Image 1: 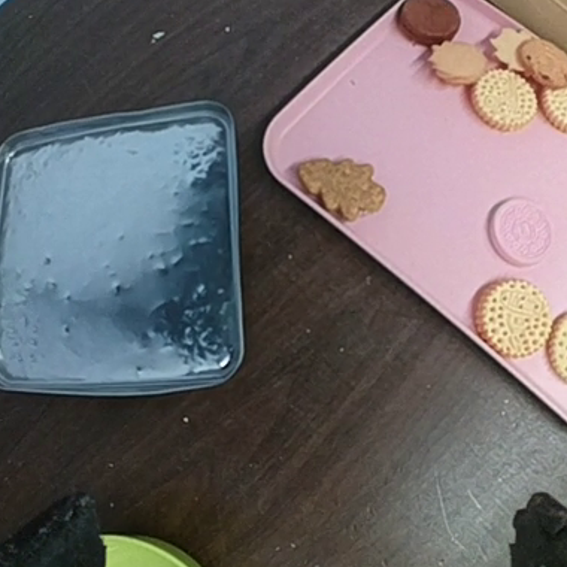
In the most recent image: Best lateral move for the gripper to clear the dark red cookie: left.
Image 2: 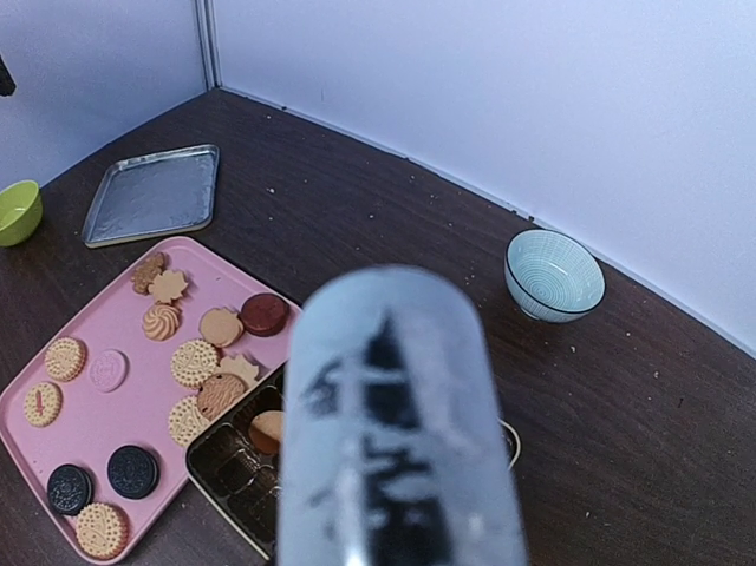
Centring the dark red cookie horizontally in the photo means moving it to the right.
